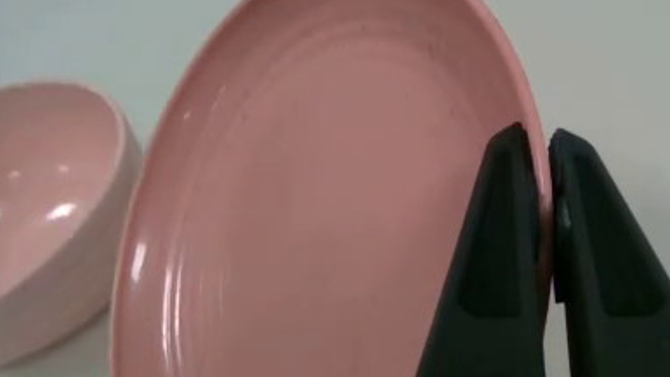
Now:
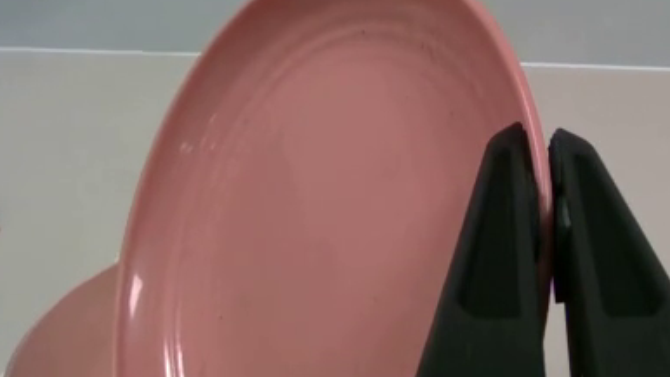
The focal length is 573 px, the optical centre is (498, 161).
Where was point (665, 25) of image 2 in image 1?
out of view
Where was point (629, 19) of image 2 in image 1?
out of view
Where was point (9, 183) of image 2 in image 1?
out of view
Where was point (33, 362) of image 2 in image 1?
out of view
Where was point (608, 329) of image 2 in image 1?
on the gripper
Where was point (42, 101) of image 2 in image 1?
out of view
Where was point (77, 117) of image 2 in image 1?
out of view
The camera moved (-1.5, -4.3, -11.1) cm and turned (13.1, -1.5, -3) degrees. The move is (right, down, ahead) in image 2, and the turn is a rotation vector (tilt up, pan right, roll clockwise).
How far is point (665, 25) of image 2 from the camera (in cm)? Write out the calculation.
In image 1: out of view, so can't triangulate
Depth by eye ≈ 64.8 cm
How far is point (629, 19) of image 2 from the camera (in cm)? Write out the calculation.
In image 1: out of view, so can't triangulate
Depth by eye ≈ 65.5 cm
